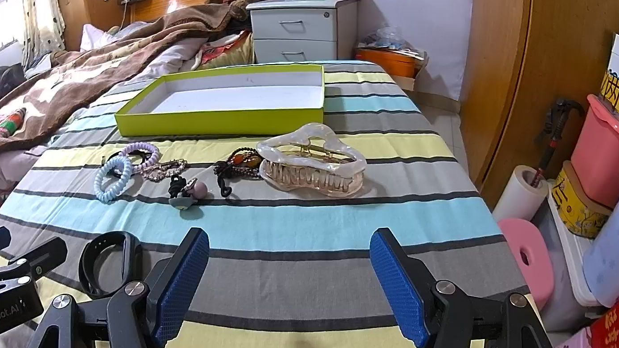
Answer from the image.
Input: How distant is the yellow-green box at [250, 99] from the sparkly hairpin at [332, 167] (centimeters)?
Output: 22.0 centimeters.
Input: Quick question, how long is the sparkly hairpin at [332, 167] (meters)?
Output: 0.088 meters.
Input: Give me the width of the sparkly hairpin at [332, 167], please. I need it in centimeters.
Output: 5.5 centimeters.
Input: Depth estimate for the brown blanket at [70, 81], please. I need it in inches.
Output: 30.7 inches.
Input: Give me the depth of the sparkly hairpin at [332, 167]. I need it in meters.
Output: 0.208 meters.
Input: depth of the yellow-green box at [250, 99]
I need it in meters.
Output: 0.386 meters.
